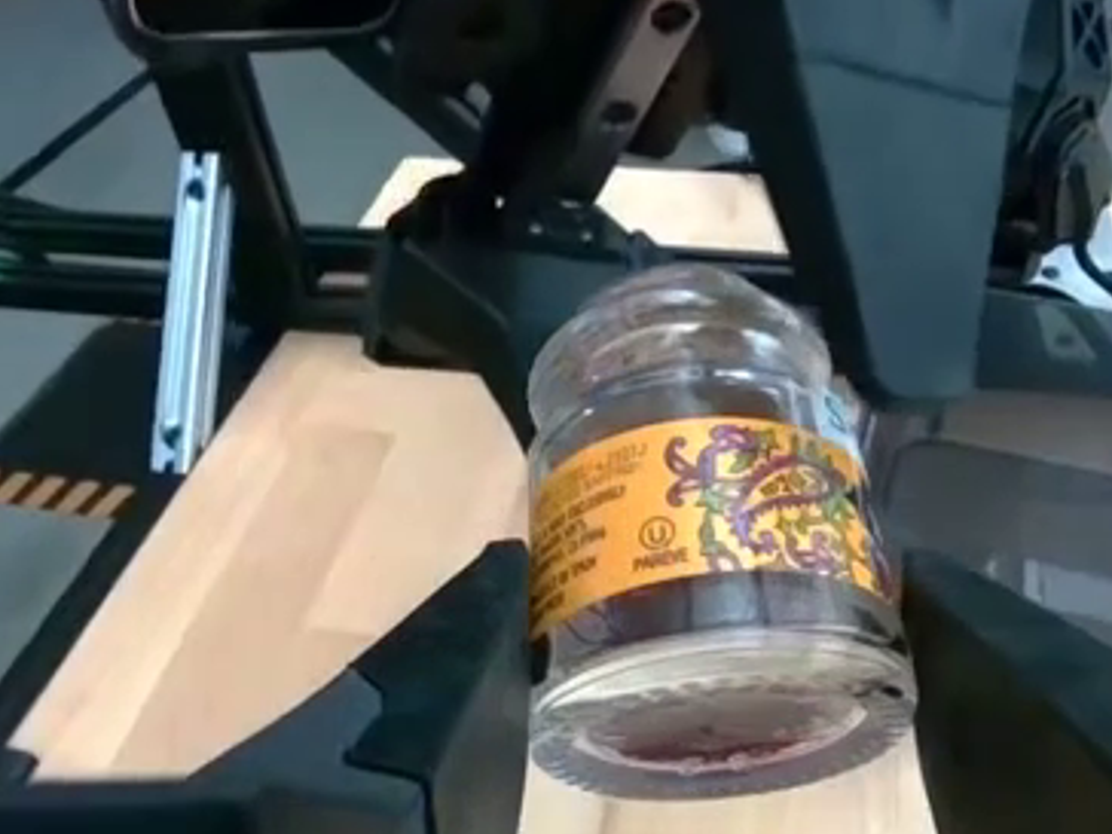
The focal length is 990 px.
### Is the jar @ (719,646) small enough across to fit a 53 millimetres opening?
yep

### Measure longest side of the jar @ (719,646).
63 millimetres

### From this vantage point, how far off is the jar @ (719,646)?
91 millimetres

